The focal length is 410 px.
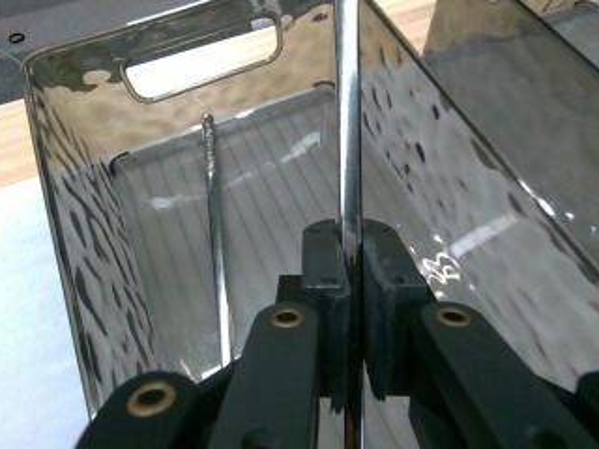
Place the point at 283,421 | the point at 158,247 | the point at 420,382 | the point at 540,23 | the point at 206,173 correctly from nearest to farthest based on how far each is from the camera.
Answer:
1. the point at 283,421
2. the point at 420,382
3. the point at 540,23
4. the point at 158,247
5. the point at 206,173

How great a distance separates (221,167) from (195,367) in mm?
110

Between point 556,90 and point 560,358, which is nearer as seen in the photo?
point 560,358

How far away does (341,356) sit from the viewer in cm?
7.9

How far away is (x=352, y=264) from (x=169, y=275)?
0.138 m

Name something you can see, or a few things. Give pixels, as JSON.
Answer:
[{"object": "metal handle", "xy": [347, 113]}]

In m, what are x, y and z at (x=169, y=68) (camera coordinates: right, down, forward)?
(-0.067, -0.081, 0.212)

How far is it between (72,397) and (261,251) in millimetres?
106

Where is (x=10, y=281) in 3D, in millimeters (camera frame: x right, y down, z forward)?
(-147, 29, 211)

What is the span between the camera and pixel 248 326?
7.54 inches

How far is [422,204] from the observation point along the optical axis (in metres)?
0.210

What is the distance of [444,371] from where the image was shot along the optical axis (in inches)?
2.35

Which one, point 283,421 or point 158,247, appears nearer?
point 283,421

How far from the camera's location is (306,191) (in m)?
0.225

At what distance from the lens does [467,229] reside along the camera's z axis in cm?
18.0

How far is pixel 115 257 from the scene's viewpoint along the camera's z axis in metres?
0.181

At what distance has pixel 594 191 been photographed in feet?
0.597

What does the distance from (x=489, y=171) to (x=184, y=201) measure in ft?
0.508
